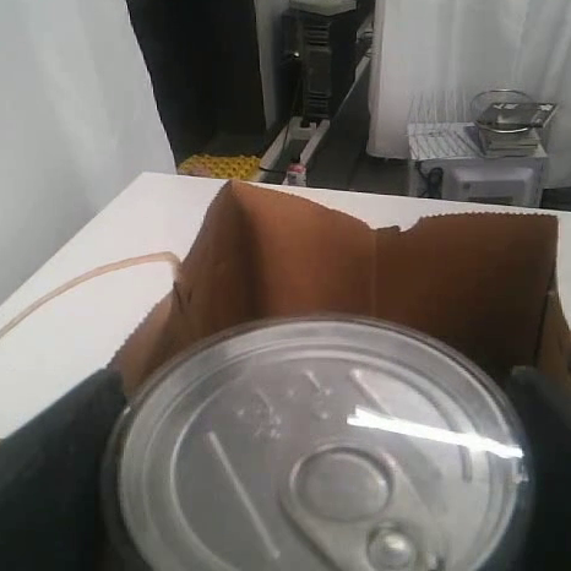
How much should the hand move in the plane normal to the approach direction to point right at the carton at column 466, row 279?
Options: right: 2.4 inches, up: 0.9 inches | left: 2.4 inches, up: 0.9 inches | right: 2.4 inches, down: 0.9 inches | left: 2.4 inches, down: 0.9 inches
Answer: right: 2.4 inches, down: 0.9 inches
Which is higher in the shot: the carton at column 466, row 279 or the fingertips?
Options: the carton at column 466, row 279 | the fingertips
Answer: the carton at column 466, row 279
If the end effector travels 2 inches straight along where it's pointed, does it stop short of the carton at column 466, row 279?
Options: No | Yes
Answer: Yes
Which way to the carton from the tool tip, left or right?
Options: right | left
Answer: right
